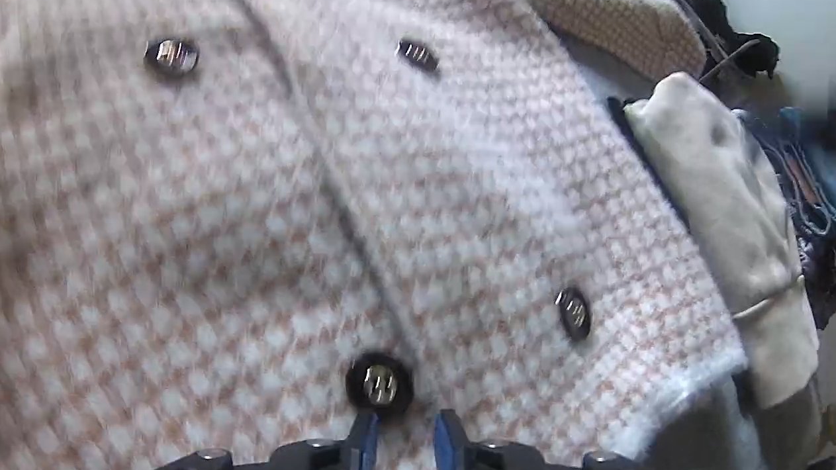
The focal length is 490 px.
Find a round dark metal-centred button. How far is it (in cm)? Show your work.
Position in the image: (378, 382)
Opposite edges: (347, 371), (412, 398)
Apparent span = sqrt((412 - 347)**2 + (398 - 371)**2) = 70 px
Real span ~ 2.9 cm
Depth = focal length * real span / apparent span = 490 * 2.9 / 70 = 20.3 cm
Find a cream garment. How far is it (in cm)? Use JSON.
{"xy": [713, 167], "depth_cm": 35.0}
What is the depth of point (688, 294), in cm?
28.5
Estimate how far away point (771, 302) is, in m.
0.334
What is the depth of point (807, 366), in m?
0.329
